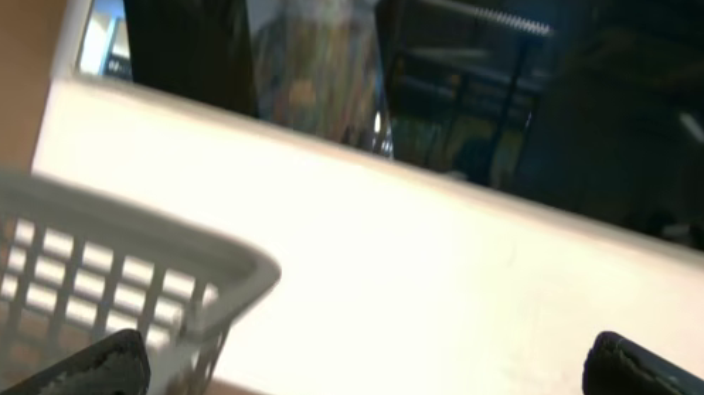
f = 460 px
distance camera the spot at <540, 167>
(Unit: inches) 26.2in
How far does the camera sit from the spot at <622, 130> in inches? 25.7in
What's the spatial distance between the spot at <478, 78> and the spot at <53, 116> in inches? 24.9in
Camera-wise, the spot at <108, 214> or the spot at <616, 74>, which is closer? the spot at <108, 214>
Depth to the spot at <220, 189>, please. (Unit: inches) 26.4in
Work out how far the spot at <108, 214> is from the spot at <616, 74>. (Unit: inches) 26.3in
